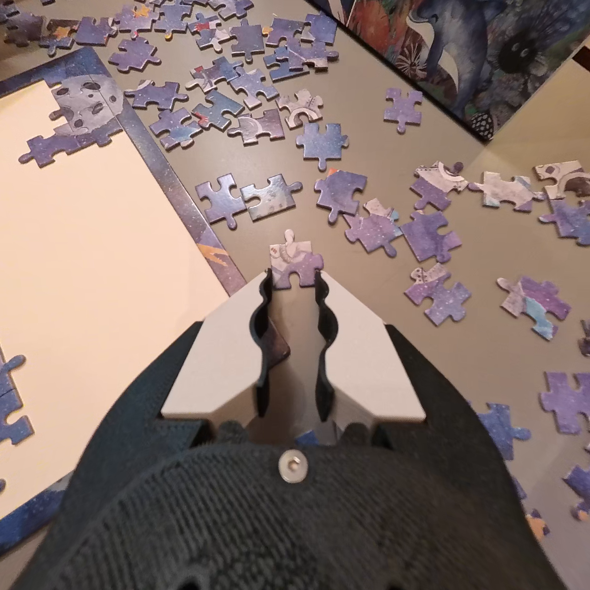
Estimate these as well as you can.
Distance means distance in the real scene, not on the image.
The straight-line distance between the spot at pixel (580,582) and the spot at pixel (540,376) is 0.092 metres.
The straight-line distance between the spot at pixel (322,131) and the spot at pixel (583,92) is 0.205 metres.
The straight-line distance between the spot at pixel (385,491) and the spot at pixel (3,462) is 0.196 metres.
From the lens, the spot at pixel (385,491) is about 0.046 metres away.
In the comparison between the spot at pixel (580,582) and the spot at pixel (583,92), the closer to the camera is the spot at pixel (580,582).
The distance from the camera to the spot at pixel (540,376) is 0.140 metres.
